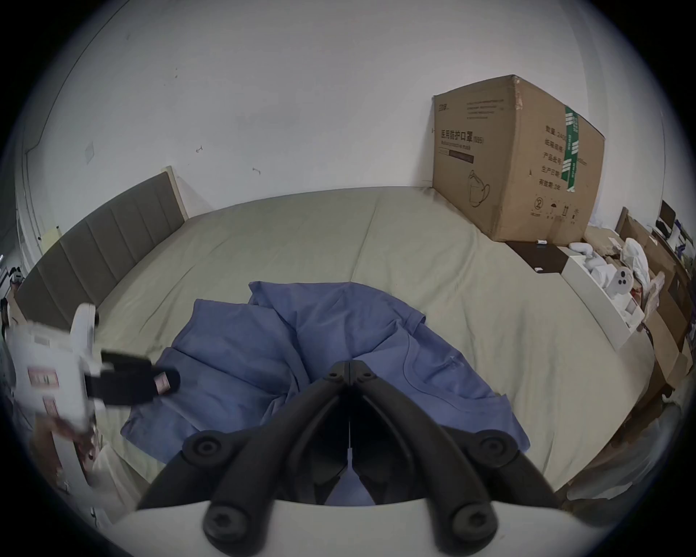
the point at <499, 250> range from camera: 18.3 in.
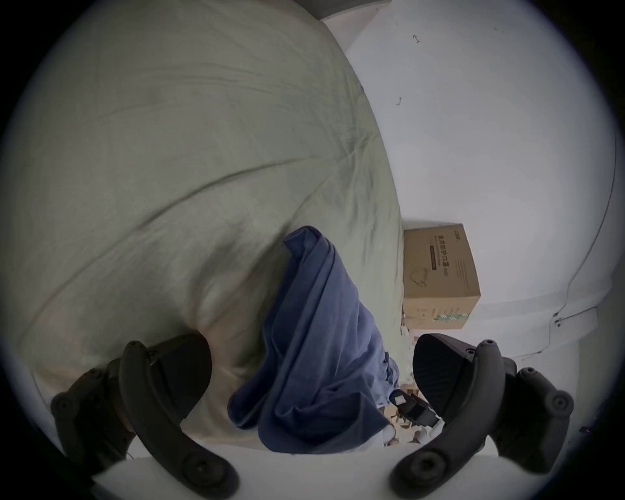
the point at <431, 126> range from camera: 28.6 in.
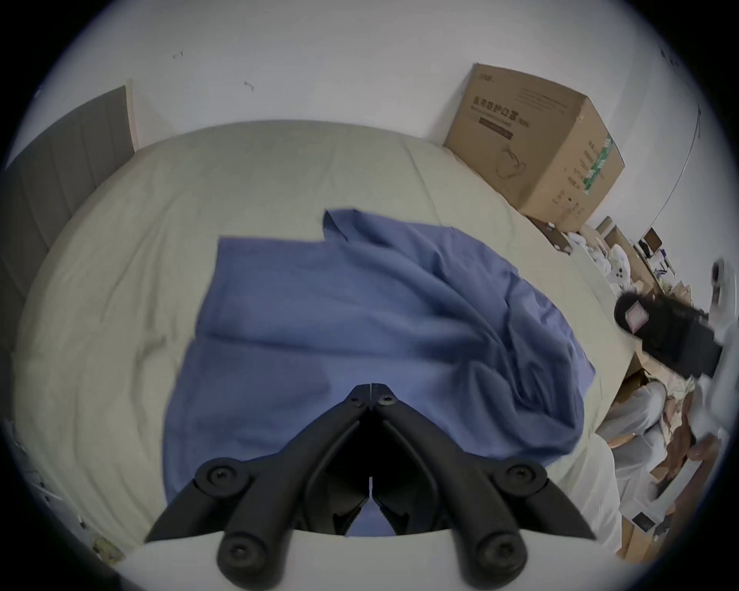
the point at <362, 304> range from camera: 8.4 in.
